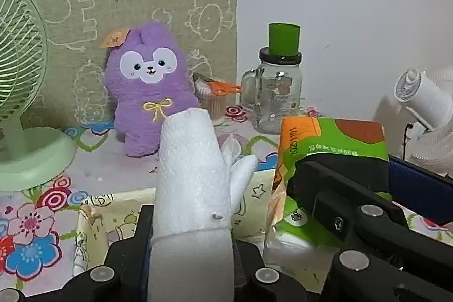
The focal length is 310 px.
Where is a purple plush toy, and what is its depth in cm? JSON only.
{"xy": [145, 74], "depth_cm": 47.5}
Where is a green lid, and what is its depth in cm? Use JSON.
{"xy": [285, 35], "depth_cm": 45.2}
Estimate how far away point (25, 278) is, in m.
0.285
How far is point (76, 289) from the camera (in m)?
0.069
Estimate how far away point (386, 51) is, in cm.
67.2
